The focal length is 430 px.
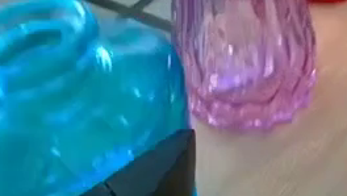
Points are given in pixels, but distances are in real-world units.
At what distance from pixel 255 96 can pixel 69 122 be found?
0.326 feet

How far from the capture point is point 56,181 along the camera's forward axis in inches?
4.09

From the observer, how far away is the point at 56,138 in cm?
10.3

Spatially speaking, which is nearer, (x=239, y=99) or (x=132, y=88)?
(x=132, y=88)

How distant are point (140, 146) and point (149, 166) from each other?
0.02 m

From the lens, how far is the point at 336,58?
0.22m

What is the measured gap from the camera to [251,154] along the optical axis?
0.613 ft

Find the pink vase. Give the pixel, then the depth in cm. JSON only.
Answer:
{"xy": [239, 20], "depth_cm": 17.0}

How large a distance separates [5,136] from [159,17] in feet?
6.60

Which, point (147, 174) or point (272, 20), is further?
point (272, 20)

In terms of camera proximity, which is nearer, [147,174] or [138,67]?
[147,174]

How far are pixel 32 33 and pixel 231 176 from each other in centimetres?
10.7

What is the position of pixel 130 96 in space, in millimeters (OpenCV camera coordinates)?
(-10, 0, 109)

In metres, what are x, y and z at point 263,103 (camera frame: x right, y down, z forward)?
(0.040, 0.002, 0.184)

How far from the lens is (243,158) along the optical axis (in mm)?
186

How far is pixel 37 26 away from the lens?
106 mm

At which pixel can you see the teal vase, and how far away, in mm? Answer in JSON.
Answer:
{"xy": [57, 131], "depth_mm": 103}

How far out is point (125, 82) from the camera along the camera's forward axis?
0.357 ft

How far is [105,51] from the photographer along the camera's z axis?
0.11 m
